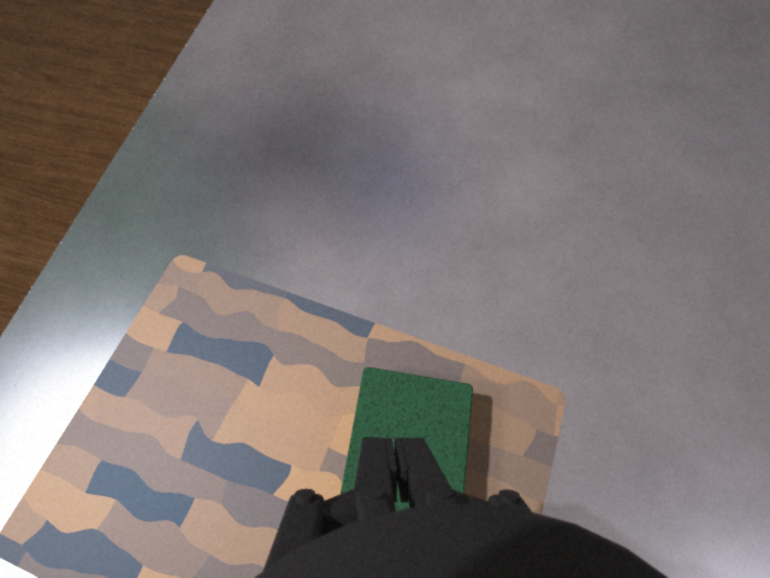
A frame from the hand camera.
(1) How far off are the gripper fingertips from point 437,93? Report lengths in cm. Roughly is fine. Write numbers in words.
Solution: Thirty-four centimetres.
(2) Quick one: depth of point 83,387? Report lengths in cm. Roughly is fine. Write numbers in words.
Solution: Thirty-one centimetres.
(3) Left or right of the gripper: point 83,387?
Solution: Left.
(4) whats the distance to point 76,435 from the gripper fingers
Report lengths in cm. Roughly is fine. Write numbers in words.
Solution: Twenty-three centimetres.
